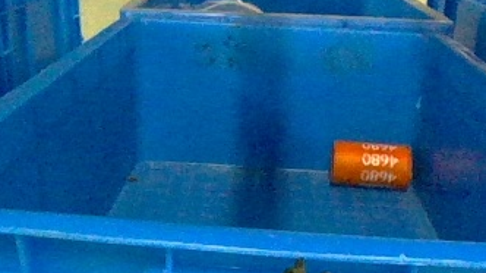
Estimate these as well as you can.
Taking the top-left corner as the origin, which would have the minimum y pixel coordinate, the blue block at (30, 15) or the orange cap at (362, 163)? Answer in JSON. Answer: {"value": "the blue block"}
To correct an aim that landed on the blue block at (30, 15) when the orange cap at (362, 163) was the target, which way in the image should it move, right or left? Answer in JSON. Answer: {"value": "right"}
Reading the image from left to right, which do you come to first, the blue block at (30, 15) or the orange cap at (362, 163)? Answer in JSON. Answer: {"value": "the blue block"}
